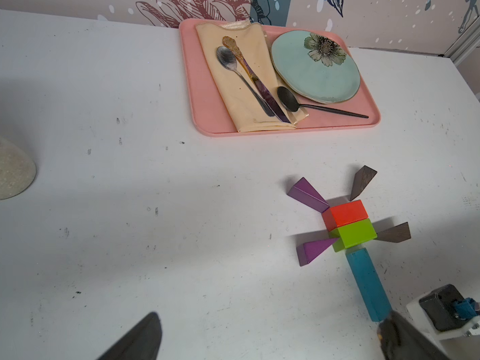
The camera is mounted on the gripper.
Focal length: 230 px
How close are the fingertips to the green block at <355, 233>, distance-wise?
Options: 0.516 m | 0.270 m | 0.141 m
0.270 m
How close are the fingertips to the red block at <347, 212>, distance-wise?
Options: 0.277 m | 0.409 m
0.277 m
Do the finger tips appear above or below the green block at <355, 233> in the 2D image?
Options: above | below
below
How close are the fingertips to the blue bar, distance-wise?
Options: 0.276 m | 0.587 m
0.276 m
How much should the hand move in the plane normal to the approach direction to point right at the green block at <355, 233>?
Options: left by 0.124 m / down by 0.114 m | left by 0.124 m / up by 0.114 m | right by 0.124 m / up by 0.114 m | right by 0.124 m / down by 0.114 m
right by 0.124 m / down by 0.114 m
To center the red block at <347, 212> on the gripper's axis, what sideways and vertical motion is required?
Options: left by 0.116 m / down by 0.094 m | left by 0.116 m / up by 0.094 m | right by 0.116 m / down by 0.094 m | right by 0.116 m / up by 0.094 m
right by 0.116 m / down by 0.094 m
